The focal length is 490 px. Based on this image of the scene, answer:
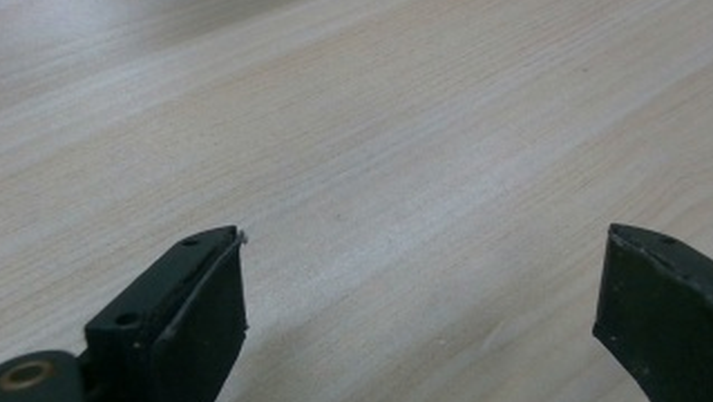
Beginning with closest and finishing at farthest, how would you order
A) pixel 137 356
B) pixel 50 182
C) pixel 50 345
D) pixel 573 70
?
1. pixel 137 356
2. pixel 50 345
3. pixel 50 182
4. pixel 573 70

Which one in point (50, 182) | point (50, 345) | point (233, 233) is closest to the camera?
point (233, 233)

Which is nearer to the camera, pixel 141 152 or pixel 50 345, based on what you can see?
pixel 50 345

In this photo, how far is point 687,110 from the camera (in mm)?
169

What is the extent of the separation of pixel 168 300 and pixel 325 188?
76 millimetres

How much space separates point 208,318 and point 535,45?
0.507ft

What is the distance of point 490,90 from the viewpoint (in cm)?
16.6

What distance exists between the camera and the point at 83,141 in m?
0.145

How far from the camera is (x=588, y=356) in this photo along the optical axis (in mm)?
123

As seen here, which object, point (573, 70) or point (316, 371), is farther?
point (573, 70)

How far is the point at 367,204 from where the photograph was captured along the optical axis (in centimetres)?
14.1

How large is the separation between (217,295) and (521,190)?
0.100m

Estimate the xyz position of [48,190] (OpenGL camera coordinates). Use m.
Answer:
(-0.085, 0.003, -0.137)

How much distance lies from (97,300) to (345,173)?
0.073 m

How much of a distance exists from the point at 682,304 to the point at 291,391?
0.085 metres

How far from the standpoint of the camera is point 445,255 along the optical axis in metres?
0.135

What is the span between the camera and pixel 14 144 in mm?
143

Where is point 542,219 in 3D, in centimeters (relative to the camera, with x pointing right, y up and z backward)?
(5.6, -0.6, -14.2)

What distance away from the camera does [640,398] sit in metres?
0.118

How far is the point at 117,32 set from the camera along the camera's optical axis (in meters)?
0.167

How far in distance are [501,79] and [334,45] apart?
60 millimetres

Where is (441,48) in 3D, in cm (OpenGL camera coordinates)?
(3.1, 5.5, -17.5)

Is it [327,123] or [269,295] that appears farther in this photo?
[327,123]
